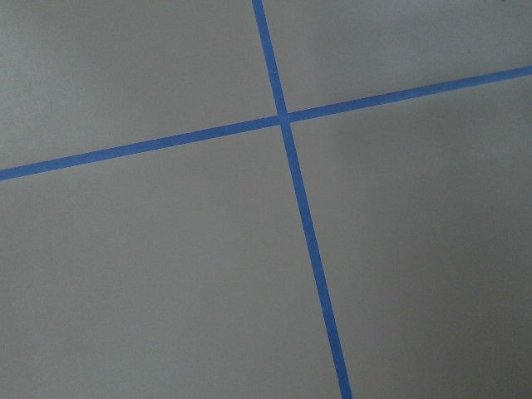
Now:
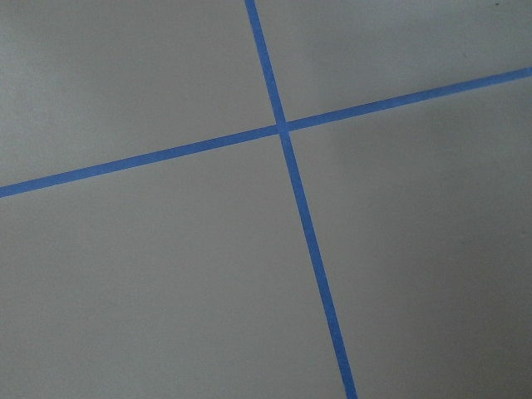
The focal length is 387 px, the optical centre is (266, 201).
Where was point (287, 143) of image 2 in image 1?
[288, 134]
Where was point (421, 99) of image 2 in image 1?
[424, 94]
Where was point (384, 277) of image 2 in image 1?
[381, 271]
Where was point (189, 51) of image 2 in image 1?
[192, 39]
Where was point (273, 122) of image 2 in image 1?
[275, 113]
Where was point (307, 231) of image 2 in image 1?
[305, 223]
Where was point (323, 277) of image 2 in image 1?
[321, 269]
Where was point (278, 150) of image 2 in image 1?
[279, 141]
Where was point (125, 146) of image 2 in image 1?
[125, 133]
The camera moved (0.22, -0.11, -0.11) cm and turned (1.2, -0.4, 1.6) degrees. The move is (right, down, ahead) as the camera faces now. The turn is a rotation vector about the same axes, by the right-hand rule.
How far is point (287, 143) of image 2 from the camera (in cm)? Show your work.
Match in image 1: (288, 134)
Lens distortion: small
Without the rotation = (288, 134) rotated by (-1.2, 0.4, -1.6) degrees = (289, 142)
Disparity in x = 289 − 287 = 2 px, too small to triangulate
Depth ≈ 39.0 cm
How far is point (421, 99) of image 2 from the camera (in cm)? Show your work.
Match in image 1: (424, 94)
Lens distortion: small
Without the rotation = (424, 94) rotated by (-1.2, 0.4, -1.6) degrees = (423, 98)
Disparity in x = 423 − 421 = 2 px, too small to triangulate
Depth ≈ 40.0 cm
